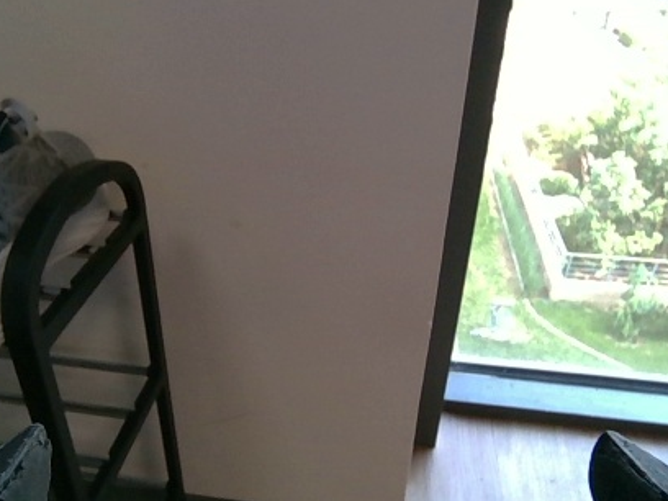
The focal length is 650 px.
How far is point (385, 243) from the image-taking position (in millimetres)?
572

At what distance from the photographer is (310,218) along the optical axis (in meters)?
0.562

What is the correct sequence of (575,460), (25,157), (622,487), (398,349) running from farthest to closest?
(575,460)
(398,349)
(25,157)
(622,487)

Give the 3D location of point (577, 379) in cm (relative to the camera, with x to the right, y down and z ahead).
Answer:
(40.4, 21.7, 111.9)

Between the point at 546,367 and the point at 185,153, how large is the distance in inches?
31.26

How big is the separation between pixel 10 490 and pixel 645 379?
3.887 ft

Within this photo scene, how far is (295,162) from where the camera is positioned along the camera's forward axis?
1.769 ft

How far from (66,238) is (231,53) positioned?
0.635ft

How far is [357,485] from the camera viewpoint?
0.732 meters

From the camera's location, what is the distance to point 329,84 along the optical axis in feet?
1.673

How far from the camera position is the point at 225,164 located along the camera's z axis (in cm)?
54.1

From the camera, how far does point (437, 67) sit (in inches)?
19.75

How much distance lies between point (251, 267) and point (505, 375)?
0.682 metres

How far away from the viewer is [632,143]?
0.931 m

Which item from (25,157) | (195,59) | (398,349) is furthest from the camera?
(398,349)

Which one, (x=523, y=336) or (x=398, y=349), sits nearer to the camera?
(x=398, y=349)

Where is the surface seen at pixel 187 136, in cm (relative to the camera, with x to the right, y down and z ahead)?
(-12.0, -9.2, 53.0)

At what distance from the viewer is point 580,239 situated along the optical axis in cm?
99.9

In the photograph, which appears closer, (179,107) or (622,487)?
(622,487)

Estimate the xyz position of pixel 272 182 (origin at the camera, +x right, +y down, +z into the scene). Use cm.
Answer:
(-5.2, -5.6, 54.7)

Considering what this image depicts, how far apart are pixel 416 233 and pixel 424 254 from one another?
0.022 metres

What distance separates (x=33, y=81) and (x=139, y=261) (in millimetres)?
167

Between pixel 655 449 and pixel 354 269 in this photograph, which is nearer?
pixel 354 269
